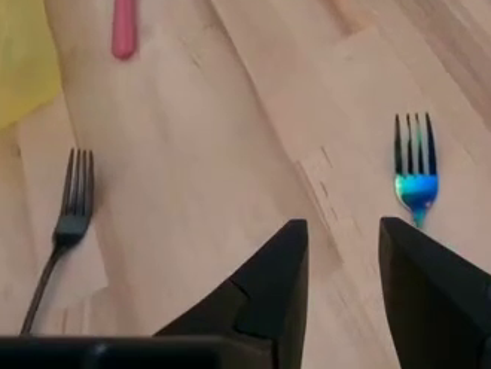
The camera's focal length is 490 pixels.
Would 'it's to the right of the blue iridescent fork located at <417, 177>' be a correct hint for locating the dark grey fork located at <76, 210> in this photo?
no

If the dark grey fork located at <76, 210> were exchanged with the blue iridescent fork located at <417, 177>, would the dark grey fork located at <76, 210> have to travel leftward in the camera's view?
no

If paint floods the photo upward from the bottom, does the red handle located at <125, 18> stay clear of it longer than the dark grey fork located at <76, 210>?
yes

